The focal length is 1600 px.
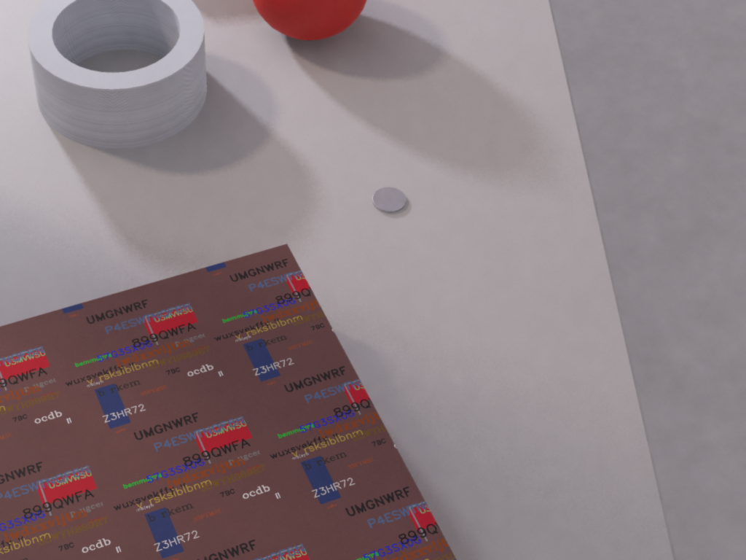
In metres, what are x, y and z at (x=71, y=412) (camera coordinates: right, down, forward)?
(-0.143, 0.063, 0.759)

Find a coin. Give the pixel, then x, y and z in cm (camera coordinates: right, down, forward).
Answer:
(389, 200), at (1.0, -4.7, 93.3)

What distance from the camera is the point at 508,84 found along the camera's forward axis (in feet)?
3.306

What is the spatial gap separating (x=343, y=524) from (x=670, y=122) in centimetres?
158.0

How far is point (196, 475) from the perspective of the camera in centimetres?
73.9

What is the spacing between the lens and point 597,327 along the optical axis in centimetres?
87.9

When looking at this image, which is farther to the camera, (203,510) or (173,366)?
(173,366)

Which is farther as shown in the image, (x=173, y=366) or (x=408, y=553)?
(x=173, y=366)

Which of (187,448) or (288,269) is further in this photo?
(288,269)

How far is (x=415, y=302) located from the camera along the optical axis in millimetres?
885

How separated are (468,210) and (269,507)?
0.270 meters

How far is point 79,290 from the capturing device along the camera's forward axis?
87.9cm

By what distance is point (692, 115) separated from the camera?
222.1 cm

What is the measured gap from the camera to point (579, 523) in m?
0.795

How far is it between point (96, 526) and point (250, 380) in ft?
0.349

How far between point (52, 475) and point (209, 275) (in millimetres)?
140

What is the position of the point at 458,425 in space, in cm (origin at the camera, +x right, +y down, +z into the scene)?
(4.5, 7.6, 83.1)

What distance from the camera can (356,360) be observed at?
85.6 cm
